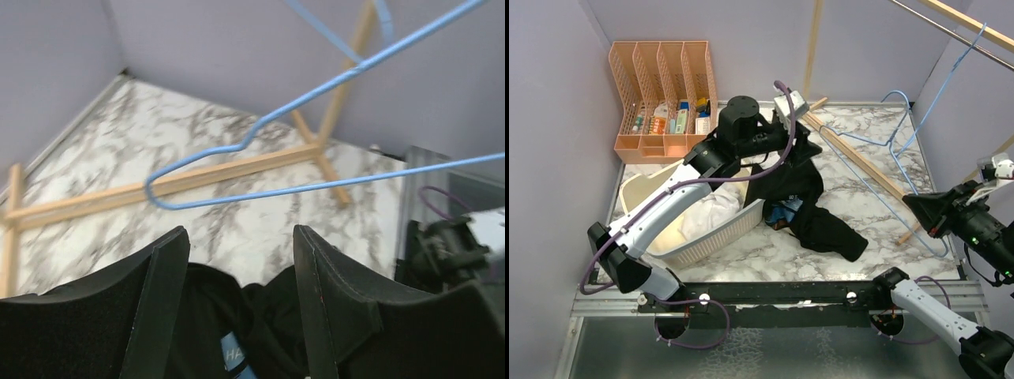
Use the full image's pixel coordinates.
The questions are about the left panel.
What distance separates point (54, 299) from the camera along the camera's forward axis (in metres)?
0.062

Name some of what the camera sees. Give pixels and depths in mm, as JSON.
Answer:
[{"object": "blue neck label", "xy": [232, 355], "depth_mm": 401}]

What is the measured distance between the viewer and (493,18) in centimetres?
47.6

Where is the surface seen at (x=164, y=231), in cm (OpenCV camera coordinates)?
(-16.6, 6.9, 56.3)

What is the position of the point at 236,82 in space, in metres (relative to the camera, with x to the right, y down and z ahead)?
(-0.046, -0.267, 0.742)

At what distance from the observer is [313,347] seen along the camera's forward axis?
0.103 m

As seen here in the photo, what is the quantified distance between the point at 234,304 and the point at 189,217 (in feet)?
0.668

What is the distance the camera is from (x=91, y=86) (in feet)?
2.390

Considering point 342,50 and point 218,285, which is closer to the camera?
point 218,285

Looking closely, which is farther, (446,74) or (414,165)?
(414,165)

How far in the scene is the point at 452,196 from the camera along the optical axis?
0.641 meters

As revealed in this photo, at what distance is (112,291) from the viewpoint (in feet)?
0.238

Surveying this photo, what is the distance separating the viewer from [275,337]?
0.409 m

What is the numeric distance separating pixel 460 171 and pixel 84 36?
882mm

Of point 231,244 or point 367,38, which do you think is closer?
point 367,38

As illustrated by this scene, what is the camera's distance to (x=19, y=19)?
20.81 inches

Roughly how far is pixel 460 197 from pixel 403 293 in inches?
27.94

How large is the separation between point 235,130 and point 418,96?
1.280 ft
